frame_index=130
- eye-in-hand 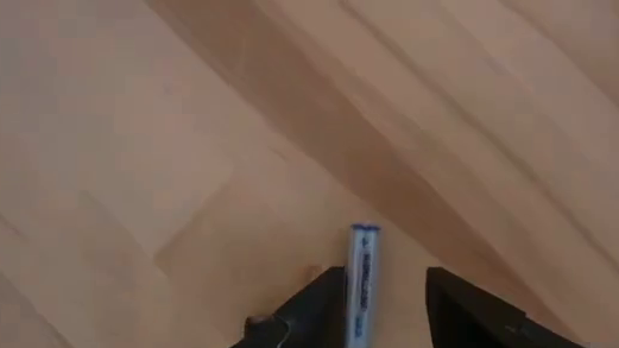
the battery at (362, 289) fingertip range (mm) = 26
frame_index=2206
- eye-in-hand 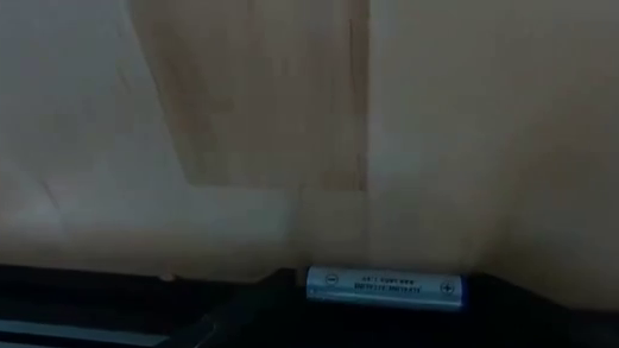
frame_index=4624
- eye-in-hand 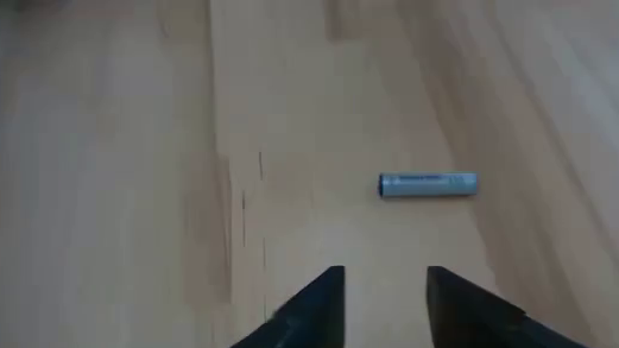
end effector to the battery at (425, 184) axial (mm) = 72
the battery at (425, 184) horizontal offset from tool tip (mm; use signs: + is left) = -25
